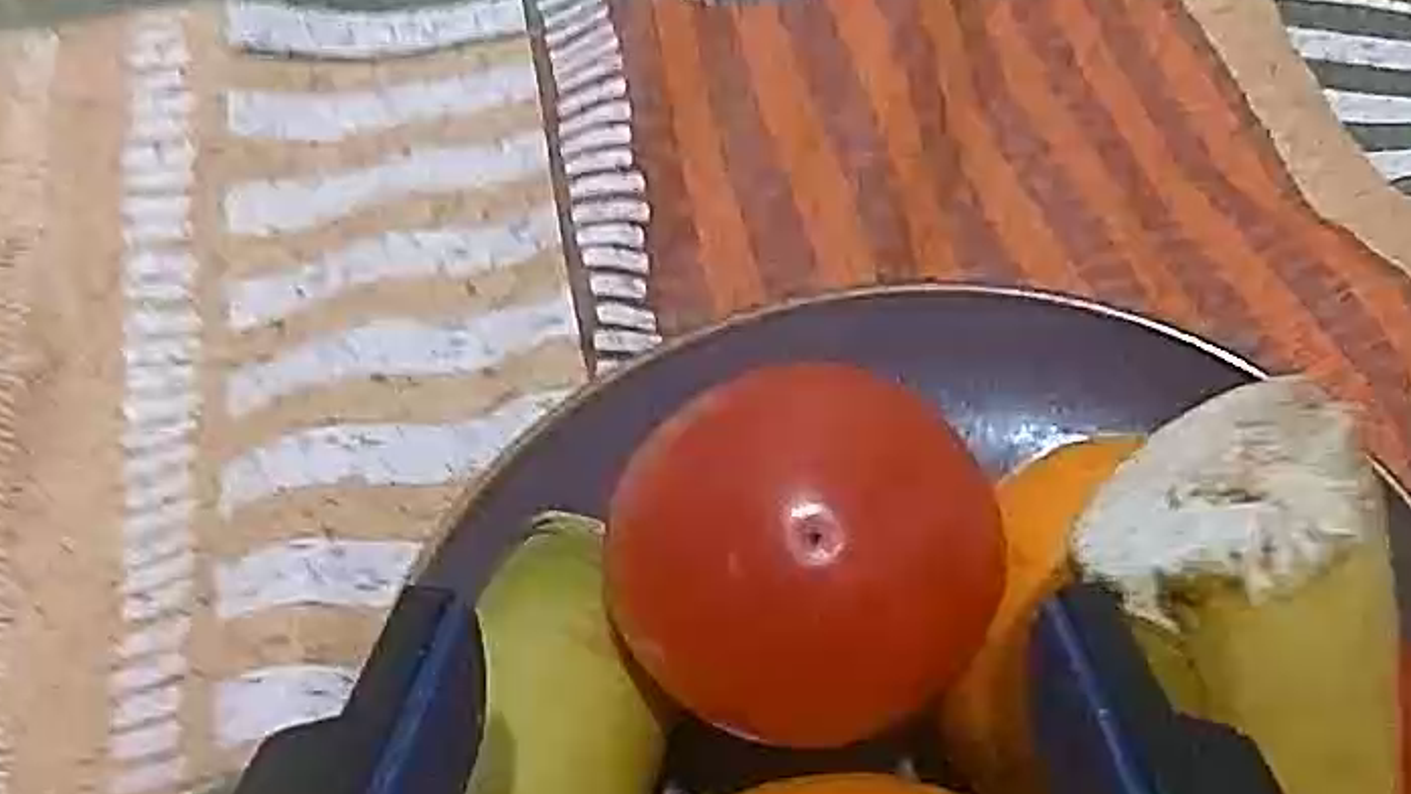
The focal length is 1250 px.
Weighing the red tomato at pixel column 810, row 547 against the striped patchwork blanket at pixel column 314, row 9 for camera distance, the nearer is the red tomato.
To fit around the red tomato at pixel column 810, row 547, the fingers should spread five centimetres.
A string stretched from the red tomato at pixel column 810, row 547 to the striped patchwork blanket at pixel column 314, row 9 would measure twenty-one centimetres.
